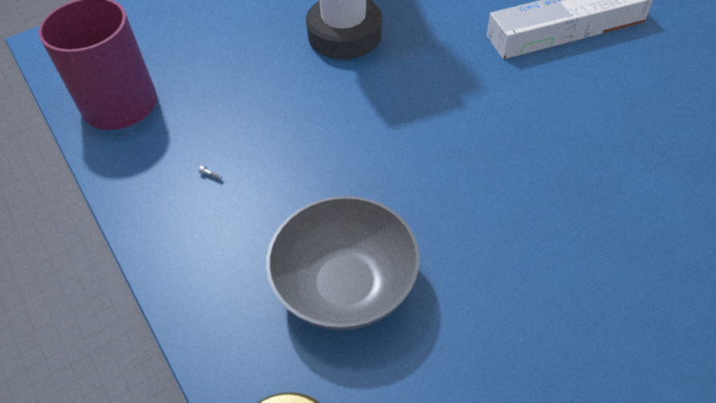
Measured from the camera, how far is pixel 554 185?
661 mm

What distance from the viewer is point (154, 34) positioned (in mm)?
835

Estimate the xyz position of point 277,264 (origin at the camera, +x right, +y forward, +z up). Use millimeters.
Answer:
(-73, 581, -57)

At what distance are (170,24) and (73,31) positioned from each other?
0.157m

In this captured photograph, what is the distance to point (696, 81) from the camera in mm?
746

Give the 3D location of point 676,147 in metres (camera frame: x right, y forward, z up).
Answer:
(0.342, 0.686, 0.058)

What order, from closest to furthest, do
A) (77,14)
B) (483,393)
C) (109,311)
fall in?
(483,393)
(77,14)
(109,311)

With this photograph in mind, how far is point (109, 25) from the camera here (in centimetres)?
72.1

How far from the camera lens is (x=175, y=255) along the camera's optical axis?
0.627 meters

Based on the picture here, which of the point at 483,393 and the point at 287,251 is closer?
the point at 483,393

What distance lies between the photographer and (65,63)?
658mm

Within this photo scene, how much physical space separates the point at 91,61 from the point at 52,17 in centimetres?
8.0

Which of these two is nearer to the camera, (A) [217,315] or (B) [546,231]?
(A) [217,315]

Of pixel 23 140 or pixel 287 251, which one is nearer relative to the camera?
pixel 287 251

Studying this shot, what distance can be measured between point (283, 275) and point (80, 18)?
0.382 m

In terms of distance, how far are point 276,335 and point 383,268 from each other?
11.6 centimetres

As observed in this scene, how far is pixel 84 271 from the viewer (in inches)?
62.53

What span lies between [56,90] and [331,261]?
425 mm

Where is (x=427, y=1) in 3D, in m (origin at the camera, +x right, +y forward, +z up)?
(0.094, 0.855, 0.267)

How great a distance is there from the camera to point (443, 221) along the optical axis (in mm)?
640

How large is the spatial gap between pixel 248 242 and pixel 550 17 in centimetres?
45.1

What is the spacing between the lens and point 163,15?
33.81 inches

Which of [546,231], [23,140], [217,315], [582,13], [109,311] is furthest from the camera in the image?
[23,140]
